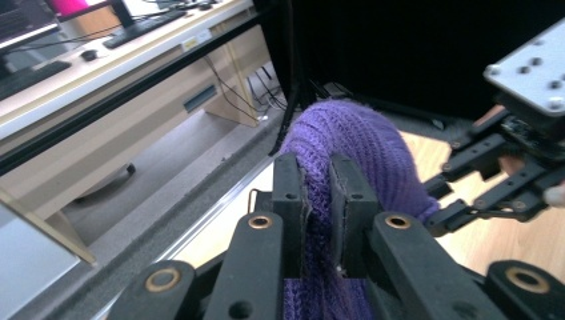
the beanie located at (347, 134) observed depth (mm): 125
the surface at (5, 118) camera depth (mm): 981
camera range to the surface at (267, 219) (mm): 71
estimated depth of the surface at (431, 180) (mm): 245
the surface at (523, 158) vs the surface at (172, 54) nearer: surface at (523, 158)
